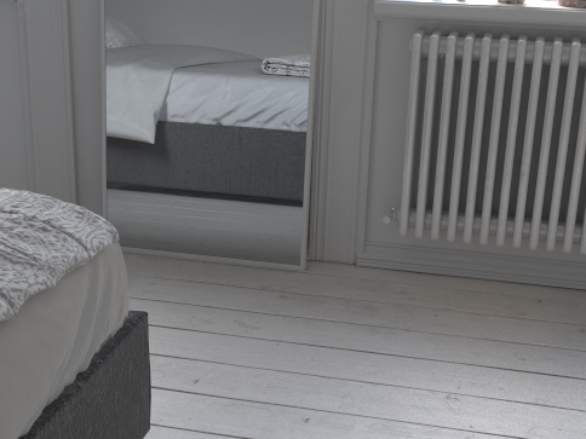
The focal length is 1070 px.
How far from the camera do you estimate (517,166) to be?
3.23 metres

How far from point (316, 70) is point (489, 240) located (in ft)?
2.42

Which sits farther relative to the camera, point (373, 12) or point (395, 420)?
point (373, 12)

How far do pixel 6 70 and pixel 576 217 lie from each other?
1.86 m

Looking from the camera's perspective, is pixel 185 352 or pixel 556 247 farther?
pixel 556 247

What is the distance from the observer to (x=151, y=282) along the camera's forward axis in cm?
321

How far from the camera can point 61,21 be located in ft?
11.1

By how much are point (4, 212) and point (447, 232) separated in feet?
5.29

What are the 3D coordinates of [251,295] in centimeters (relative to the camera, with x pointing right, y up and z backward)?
(-12, -22, -313)

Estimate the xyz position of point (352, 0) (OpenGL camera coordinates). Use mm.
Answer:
(171, 631, -3167)

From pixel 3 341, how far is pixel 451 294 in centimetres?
182

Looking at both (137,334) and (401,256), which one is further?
(401,256)

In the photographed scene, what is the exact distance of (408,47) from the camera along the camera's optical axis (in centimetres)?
320

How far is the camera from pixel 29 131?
353 centimetres

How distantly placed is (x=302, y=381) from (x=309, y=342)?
0.75 feet

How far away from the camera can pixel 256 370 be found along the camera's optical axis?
2663 mm

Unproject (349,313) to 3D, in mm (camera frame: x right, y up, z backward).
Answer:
(158, -267, -3025)

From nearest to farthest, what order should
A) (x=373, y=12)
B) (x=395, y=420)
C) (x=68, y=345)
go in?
(x=68, y=345), (x=395, y=420), (x=373, y=12)

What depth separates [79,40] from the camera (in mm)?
3415

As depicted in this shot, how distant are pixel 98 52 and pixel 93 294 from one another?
166cm

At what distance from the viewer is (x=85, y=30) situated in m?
3.40

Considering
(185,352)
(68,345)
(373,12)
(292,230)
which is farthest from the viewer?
(292,230)

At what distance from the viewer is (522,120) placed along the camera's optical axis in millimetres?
3187
